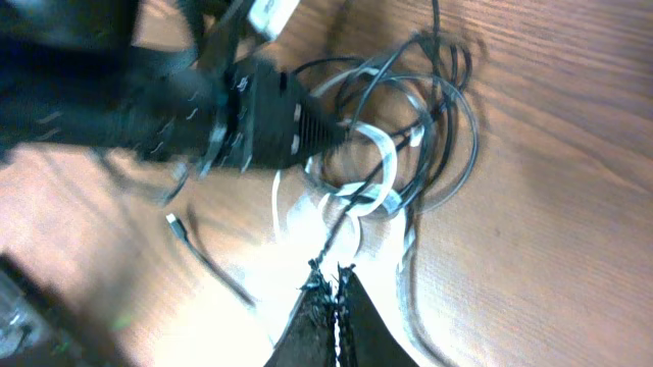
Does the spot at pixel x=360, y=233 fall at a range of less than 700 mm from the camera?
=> Yes
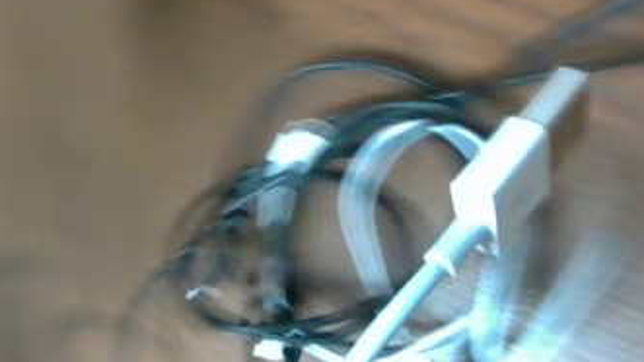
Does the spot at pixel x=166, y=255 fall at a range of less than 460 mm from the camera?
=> Yes
